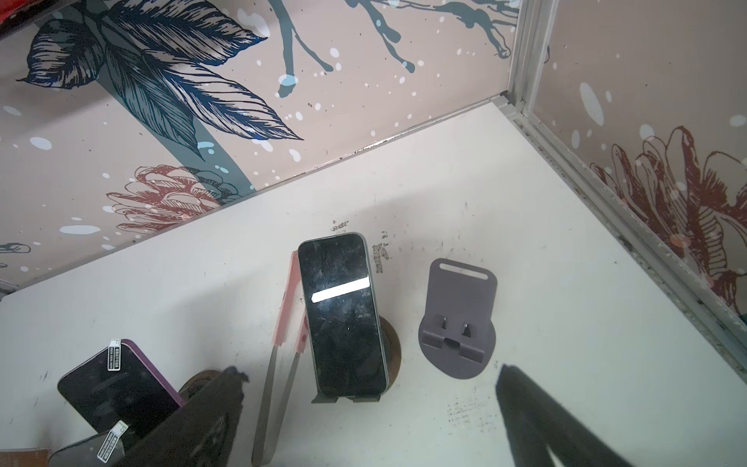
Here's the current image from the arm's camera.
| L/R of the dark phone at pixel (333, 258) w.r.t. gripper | left |
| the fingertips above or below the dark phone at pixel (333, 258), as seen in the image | below |
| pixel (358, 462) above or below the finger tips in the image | below |
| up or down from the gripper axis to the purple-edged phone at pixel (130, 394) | down |
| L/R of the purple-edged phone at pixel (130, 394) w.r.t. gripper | left |
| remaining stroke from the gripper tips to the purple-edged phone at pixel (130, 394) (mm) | 106 |
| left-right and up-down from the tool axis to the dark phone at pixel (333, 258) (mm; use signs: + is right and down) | (-35, 50) |
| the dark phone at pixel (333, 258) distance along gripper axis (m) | 0.154 |
